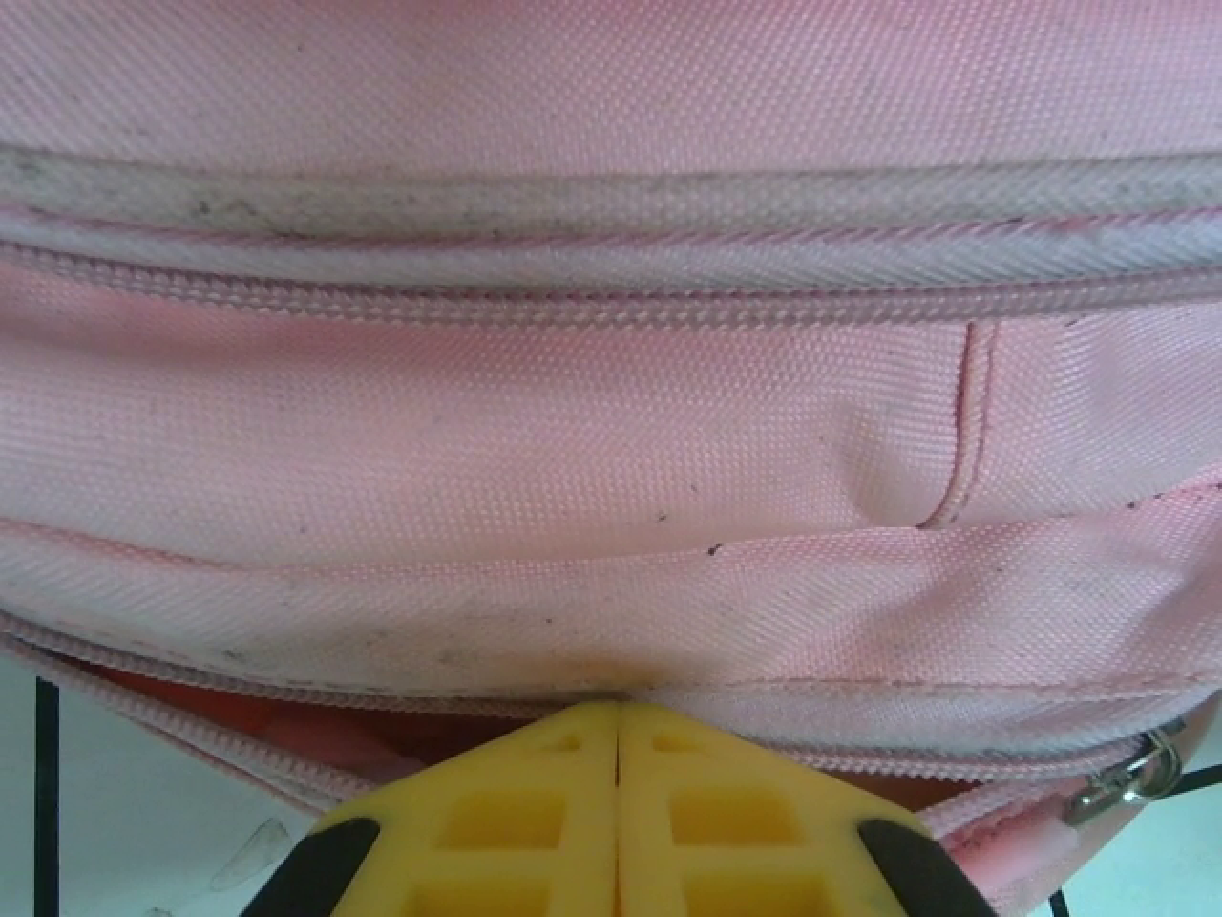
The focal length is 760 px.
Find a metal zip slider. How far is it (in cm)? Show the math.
Location: (1138, 782)
Opposite edges: (1078, 826), (1175, 748)
Size in the image = √((1175 − 1078)² + (826 − 748)²) = 124 px
True size ≈ 1.6 cm
Distance = focal length × true size ÷ size in the image = 760 × 1.6 ÷ 124 = 9.8 cm
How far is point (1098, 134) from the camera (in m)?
0.064
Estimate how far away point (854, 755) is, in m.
0.091
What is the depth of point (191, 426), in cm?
7.0
